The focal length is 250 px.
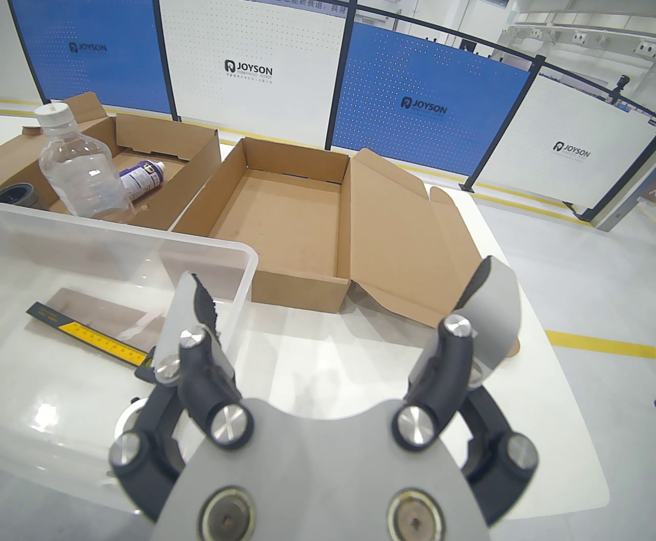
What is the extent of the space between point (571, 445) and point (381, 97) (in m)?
2.391

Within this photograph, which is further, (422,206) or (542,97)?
(542,97)

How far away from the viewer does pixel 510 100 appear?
1.905m

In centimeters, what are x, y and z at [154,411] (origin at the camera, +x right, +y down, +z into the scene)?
(-5.2, 4.6, 7.0)

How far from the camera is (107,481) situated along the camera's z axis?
17.5 centimetres

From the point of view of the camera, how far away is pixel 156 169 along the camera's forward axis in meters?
0.400

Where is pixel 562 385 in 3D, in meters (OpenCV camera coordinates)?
(0.311, 0.165, 0.300)

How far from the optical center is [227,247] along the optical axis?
23.7 centimetres

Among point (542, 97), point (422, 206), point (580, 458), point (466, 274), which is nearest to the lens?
point (580, 458)

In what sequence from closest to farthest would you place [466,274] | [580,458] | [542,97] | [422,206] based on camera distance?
[580,458] < [466,274] < [422,206] < [542,97]

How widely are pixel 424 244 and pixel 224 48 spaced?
2451 millimetres

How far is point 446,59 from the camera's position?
178.0 cm

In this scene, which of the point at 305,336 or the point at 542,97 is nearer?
the point at 305,336

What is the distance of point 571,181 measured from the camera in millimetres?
2298

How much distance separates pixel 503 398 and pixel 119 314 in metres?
0.457

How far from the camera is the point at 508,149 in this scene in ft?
7.186

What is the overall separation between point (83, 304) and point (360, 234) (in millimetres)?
346

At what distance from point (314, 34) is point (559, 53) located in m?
2.468

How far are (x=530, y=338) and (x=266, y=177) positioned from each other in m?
0.530

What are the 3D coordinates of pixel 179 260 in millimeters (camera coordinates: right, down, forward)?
(-155, 1, 254)

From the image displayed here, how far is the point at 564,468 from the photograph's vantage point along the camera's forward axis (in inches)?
9.16

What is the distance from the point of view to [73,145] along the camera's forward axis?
0.727 ft

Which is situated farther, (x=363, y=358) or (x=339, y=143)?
(x=339, y=143)
